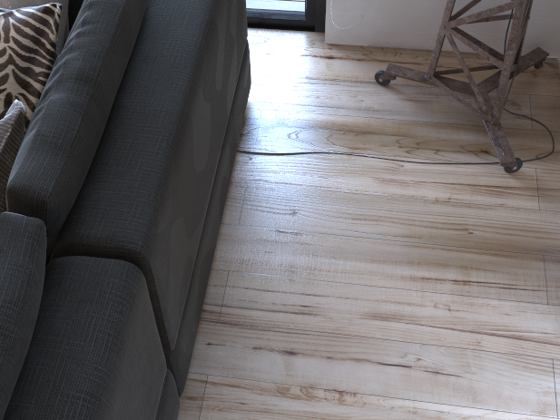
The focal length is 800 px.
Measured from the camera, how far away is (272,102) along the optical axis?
233cm

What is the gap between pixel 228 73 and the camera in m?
1.90

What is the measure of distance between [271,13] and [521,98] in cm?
80

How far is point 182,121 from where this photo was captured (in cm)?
150

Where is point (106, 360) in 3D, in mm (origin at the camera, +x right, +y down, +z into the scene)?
(-258, 224, 1188)

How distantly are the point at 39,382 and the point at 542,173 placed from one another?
1.47 metres

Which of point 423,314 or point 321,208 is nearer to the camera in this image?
point 423,314

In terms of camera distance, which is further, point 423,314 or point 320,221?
point 320,221

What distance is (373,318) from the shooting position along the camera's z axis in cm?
188

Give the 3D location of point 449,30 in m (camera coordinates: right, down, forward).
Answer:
(0.44, -0.46, 2.10)

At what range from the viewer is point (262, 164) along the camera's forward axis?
2.18 metres

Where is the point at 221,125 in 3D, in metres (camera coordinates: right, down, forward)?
(-0.14, -0.20, 1.87)

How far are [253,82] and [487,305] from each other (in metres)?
0.95

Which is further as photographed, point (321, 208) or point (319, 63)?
point (319, 63)

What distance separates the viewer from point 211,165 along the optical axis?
1786 millimetres

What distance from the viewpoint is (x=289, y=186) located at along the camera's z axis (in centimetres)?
213

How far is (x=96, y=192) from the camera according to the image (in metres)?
1.37

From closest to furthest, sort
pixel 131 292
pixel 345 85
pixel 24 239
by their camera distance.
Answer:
pixel 24 239, pixel 131 292, pixel 345 85

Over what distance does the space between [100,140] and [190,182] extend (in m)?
0.20

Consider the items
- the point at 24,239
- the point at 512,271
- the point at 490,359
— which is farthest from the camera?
the point at 512,271

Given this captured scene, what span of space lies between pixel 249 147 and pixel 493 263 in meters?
0.71

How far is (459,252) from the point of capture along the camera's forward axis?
1993 millimetres

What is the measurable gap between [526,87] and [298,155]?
2.31 feet
